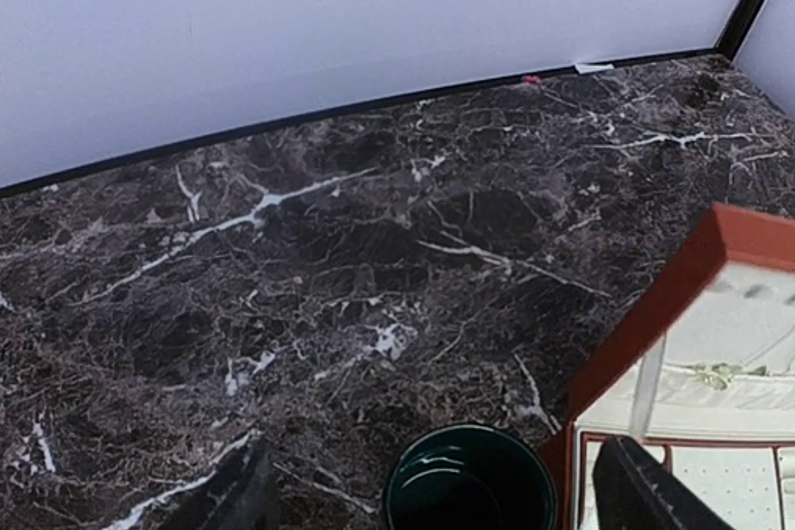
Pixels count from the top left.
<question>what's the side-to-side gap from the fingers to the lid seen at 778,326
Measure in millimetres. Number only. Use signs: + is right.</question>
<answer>177</answer>
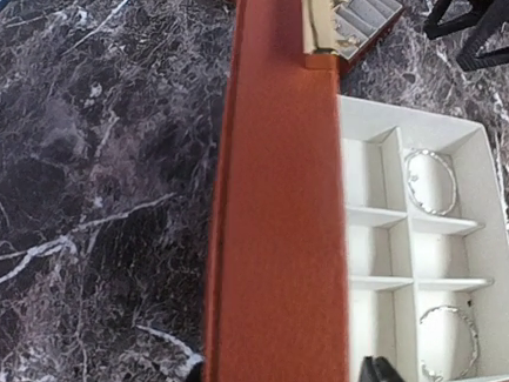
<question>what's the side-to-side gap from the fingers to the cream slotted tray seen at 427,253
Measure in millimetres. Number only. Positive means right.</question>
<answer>121</answer>
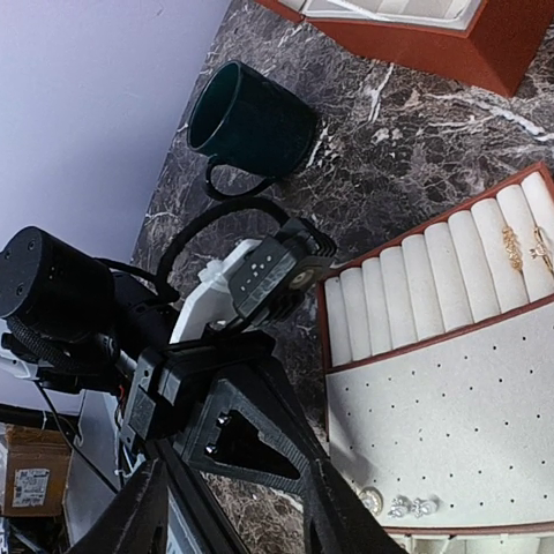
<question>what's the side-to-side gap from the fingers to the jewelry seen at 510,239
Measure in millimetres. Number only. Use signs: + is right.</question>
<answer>123</answer>
